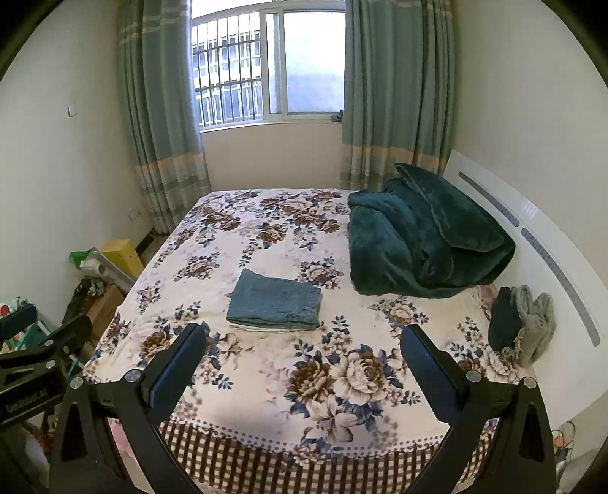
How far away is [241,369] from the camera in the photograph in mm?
653

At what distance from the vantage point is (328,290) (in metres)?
0.927

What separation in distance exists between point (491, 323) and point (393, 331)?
1.564 feet

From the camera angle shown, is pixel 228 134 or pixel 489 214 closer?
pixel 489 214

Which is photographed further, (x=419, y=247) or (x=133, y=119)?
(x=133, y=119)

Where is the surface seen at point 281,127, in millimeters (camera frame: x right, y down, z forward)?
(-160, -986, 1586)

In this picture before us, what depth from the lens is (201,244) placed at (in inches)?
46.23

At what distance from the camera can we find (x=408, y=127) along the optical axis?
4.615 feet

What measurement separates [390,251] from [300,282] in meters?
0.383

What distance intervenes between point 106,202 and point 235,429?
198.0 centimetres

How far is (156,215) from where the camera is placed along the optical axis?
1994mm

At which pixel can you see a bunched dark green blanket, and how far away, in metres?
(426, 235), 0.852 metres

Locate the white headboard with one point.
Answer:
[551, 243]

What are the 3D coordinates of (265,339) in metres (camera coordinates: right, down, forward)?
(-0.125, 0.279, 0.745)

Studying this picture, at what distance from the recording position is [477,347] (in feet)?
2.156

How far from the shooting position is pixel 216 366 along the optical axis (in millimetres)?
656

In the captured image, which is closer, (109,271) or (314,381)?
(314,381)

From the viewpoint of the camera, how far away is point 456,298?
0.856m

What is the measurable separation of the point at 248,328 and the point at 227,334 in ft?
0.264
